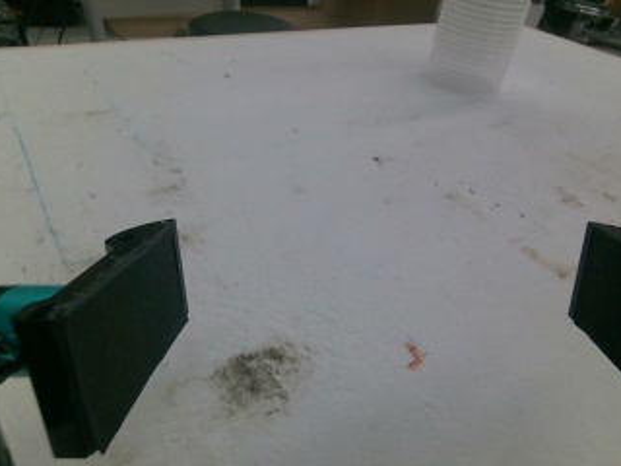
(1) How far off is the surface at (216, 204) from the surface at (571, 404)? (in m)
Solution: Somewhere around 0.171 m.
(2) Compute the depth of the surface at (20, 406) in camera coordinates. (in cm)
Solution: Depth: 11.0 cm.
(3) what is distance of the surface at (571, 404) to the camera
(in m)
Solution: Around 0.140 m.
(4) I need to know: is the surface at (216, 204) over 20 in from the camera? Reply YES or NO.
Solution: NO
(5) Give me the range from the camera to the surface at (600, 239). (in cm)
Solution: Close to 8.4 cm.
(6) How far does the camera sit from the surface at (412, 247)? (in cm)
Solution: The surface at (412, 247) sits about 19.9 cm away.
